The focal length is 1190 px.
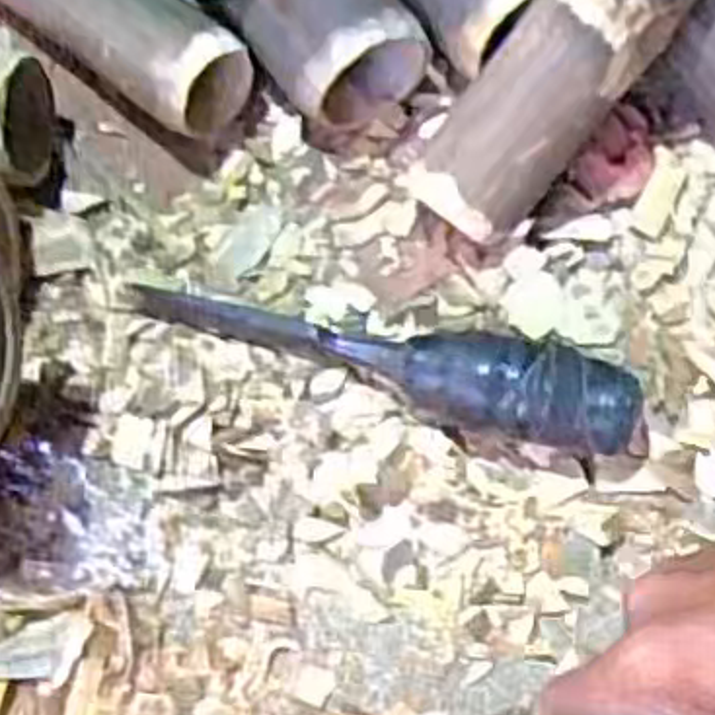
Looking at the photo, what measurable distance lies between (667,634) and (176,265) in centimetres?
25.3

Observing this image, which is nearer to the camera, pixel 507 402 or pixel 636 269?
pixel 507 402

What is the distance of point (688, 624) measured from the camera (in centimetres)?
33.1

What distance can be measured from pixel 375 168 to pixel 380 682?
0.207 m

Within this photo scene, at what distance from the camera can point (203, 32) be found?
47.4cm

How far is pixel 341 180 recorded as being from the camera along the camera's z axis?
1.622 ft

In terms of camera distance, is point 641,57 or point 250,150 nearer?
point 641,57

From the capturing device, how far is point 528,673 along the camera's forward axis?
0.424 m

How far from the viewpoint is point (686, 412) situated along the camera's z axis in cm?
45.0

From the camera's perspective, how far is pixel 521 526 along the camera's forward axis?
0.441 meters

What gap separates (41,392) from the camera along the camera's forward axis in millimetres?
466

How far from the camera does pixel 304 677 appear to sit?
43.2 cm

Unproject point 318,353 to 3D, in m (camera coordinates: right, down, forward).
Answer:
(-0.015, -0.001, 0.465)

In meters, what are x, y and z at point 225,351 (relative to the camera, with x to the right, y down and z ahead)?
(-0.051, -0.002, 0.470)

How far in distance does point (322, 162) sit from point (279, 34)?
55mm

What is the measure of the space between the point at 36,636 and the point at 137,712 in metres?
0.045

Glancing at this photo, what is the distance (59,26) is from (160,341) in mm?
136

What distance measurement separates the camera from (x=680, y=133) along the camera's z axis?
0.492 meters

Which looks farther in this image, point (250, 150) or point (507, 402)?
point (250, 150)

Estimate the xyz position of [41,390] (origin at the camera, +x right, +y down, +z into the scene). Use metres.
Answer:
(-0.120, 0.013, 0.467)

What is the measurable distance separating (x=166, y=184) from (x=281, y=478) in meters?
0.137
